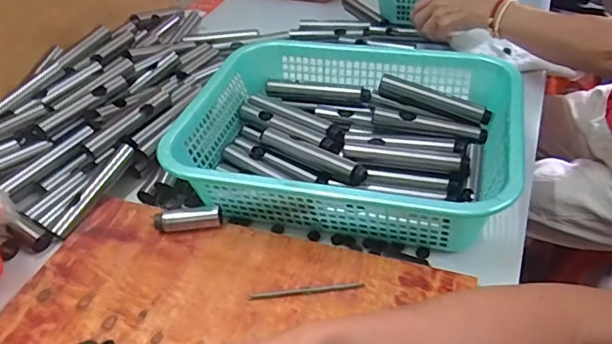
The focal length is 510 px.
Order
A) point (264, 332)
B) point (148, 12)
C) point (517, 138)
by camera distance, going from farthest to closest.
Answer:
point (148, 12)
point (517, 138)
point (264, 332)

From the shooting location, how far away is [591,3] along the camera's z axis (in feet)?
3.39

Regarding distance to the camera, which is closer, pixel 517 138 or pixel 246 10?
pixel 517 138

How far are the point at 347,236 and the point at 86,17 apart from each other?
61.8cm

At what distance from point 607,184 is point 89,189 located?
2.465ft

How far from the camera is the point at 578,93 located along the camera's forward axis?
0.96m

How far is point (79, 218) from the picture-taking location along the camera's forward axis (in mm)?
629

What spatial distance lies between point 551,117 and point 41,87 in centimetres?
90.0

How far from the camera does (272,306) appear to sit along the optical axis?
0.50 meters

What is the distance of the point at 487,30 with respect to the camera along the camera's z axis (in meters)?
0.81

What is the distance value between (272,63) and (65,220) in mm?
346

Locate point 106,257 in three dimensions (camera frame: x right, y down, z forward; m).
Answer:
(-0.221, 0.096, 0.571)

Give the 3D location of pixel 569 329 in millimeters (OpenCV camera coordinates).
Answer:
(203, 121, 377)

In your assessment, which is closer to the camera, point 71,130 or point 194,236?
point 194,236

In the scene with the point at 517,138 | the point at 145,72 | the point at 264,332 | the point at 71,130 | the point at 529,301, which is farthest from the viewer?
the point at 145,72

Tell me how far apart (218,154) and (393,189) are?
22.6 cm

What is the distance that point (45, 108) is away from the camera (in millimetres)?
711

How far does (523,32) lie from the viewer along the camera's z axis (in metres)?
0.73

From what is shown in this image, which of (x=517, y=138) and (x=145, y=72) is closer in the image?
(x=517, y=138)

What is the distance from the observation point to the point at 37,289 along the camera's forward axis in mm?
544

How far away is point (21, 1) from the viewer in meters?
0.77

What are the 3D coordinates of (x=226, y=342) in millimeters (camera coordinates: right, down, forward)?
(-74, 160, 475)

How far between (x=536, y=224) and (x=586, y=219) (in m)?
0.08
